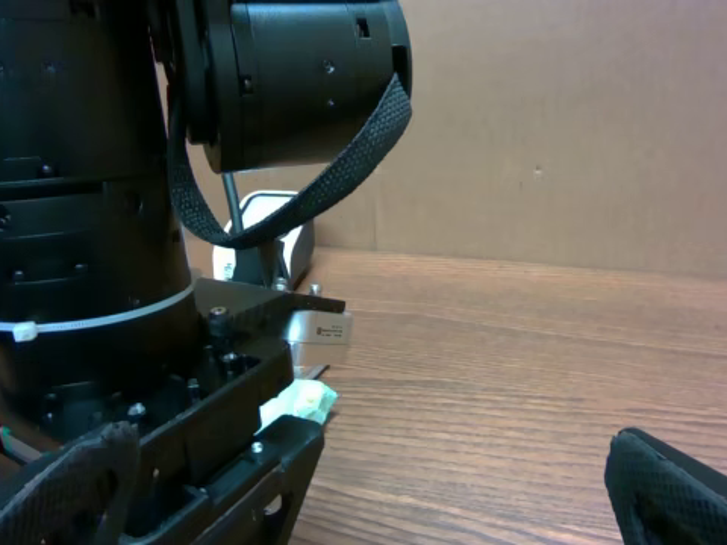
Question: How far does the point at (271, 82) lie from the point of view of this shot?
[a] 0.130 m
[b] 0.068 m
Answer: [a] 0.130 m

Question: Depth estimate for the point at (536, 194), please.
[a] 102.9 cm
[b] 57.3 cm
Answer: [b] 57.3 cm

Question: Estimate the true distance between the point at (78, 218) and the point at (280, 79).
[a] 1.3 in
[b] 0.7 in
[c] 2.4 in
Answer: [c] 2.4 in

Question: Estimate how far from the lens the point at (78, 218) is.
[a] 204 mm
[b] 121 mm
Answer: [b] 121 mm

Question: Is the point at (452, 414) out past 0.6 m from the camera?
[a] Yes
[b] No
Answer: [b] No

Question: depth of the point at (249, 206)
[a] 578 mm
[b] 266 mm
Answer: [a] 578 mm

